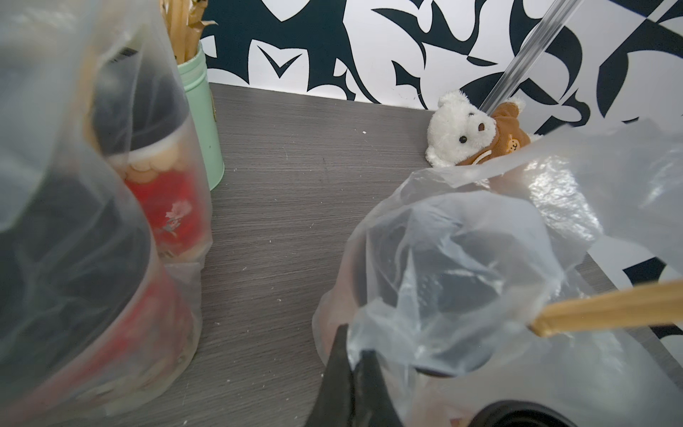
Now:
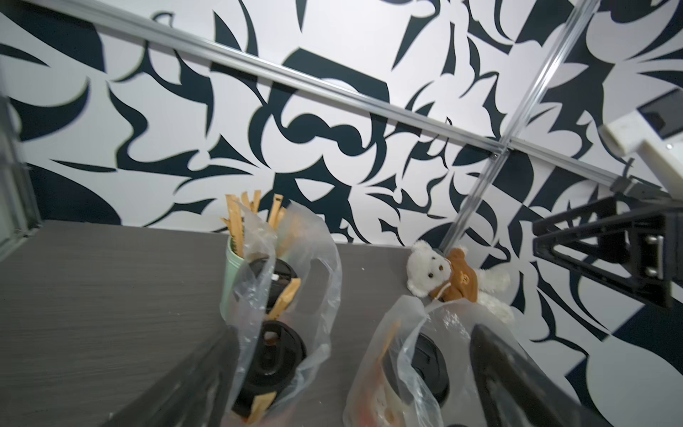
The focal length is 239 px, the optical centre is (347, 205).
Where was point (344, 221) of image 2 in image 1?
[339, 64]
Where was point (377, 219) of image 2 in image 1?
[390, 61]
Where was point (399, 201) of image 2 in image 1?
[427, 27]
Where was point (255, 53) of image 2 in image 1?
out of view
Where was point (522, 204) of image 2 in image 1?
[645, 19]
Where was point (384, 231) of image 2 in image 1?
[400, 83]
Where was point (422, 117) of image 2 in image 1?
out of view
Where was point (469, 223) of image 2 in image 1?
[530, 72]
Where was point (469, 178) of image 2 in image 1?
out of view
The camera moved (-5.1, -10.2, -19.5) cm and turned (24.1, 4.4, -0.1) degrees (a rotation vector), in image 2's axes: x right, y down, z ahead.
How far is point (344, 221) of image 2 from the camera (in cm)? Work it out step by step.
Match in image 1: (339, 64)
Lens distortion: small, but non-square pixels can throw off triangulation
Depth ≈ 79.3 cm
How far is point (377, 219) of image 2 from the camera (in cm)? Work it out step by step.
Match in image 1: (390, 61)
Lens distortion: small, but non-square pixels can throw off triangulation
Depth ≈ 83.8 cm
